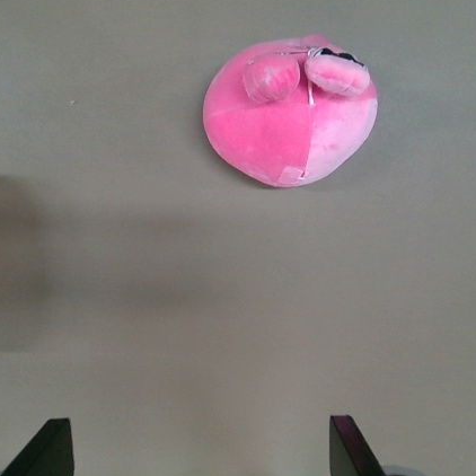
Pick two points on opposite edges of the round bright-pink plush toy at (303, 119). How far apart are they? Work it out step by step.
True size ~ 16.2 cm
Edges: (228, 61), (349, 155)
Apparent size = sqrt((349 - 228)**2 + (155 - 61)**2) = 153 px
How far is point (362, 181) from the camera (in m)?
0.57
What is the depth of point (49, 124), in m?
0.56
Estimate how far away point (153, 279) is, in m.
0.61
